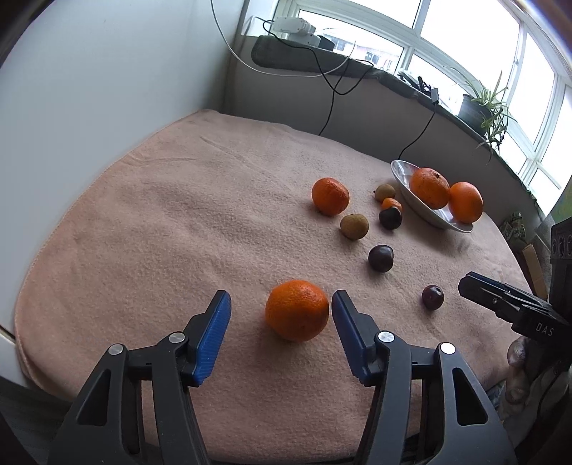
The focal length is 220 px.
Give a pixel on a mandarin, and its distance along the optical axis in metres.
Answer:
[297, 309], 0.109 metres

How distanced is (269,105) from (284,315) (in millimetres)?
531

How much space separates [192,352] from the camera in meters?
0.067

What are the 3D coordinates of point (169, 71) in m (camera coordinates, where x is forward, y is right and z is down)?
(0.218, -0.161, -0.240)

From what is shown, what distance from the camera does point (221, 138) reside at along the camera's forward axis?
29.8cm

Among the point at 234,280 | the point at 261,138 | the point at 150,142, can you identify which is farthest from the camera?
the point at 261,138

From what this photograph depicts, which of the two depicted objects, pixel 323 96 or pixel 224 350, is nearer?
pixel 224 350

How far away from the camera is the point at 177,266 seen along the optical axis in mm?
138

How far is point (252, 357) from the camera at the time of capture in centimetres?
11.1

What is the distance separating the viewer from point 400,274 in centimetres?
18.6

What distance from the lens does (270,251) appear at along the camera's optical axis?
0.556 feet

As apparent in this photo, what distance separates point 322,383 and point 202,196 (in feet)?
0.592

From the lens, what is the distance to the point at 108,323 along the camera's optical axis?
0.313ft

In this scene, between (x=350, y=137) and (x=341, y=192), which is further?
(x=350, y=137)

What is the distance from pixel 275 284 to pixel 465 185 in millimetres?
338

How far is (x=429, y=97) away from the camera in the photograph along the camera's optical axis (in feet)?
1.311

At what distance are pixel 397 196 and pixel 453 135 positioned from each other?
0.426 metres

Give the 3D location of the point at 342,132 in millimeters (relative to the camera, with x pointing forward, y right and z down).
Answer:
(505, 157, -270)
